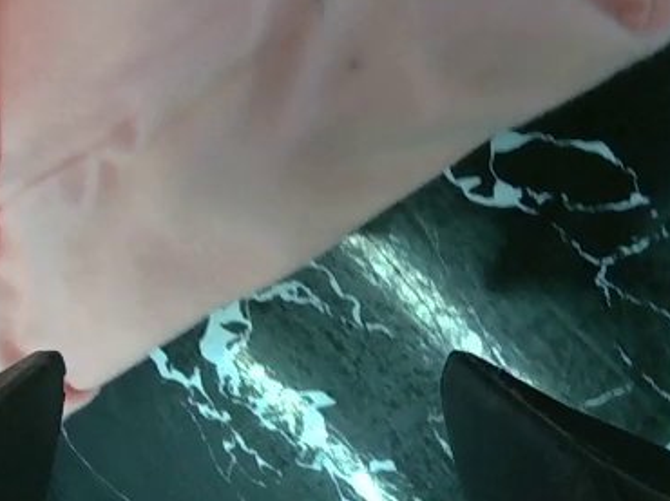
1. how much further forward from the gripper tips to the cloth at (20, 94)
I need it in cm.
7.7 cm
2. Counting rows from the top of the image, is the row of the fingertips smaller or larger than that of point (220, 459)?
smaller
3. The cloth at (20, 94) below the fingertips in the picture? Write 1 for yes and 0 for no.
0
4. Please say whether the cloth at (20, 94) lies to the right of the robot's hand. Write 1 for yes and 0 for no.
0
